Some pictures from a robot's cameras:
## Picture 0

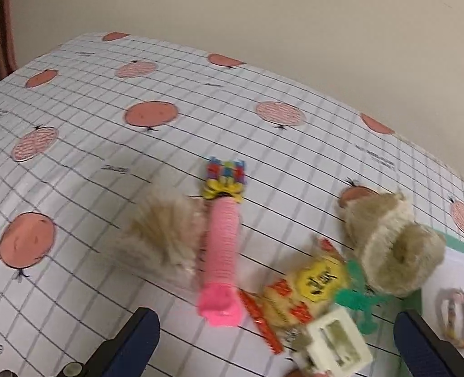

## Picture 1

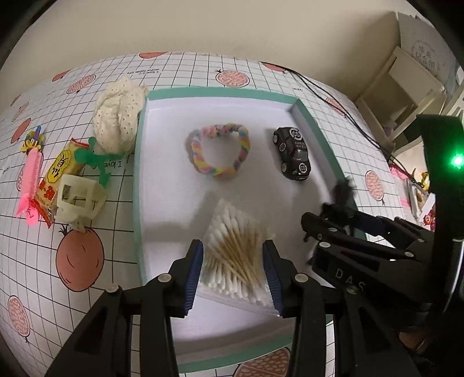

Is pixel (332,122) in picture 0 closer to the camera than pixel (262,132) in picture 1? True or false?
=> false
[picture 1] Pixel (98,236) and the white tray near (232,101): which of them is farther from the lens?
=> the white tray near (232,101)
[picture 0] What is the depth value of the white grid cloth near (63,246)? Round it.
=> 21 cm
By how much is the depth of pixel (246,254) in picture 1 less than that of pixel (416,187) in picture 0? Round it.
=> 20 cm
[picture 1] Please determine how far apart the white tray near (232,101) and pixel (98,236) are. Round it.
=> 23 cm
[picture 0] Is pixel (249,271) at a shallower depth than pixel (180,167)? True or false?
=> true
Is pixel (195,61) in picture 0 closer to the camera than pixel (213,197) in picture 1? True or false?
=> false
